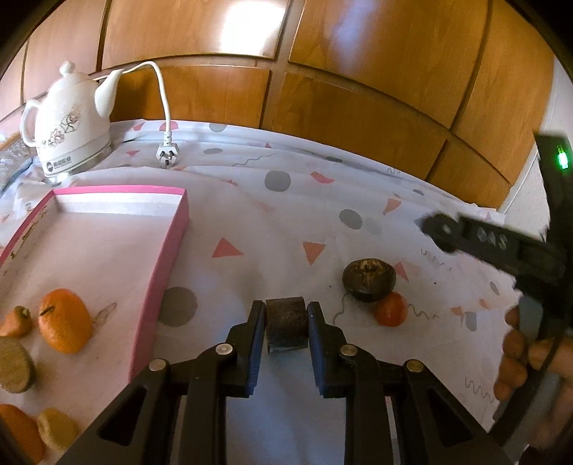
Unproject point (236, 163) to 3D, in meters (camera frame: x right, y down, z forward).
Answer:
(-0.067, -0.120, 0.289)

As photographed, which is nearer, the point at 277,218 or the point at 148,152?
the point at 277,218

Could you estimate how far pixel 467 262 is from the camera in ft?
0.900

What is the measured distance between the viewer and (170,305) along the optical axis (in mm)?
130

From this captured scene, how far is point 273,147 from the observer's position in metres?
0.354

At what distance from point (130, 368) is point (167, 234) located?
8.9cm

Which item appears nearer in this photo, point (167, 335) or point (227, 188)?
point (167, 335)

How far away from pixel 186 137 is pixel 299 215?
0.820 ft

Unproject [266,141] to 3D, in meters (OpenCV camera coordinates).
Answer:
(-0.031, -0.184, 0.345)

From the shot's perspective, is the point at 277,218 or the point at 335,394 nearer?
the point at 335,394

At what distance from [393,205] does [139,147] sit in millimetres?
416

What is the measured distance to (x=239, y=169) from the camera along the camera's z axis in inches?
9.75

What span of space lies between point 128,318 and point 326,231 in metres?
0.199

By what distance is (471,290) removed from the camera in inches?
8.90

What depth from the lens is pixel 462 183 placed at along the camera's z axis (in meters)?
0.411

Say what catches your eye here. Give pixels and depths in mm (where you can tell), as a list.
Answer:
- pink-walled shallow cardboard tray [168, 265]: 140 mm
- patterned white tablecloth [279, 222]: 221 mm
- small red-orange fruit [391, 309]: 154 mm
- bright orange mandarin [64, 320]

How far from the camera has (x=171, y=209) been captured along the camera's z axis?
17.4 centimetres

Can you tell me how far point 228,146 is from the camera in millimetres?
323
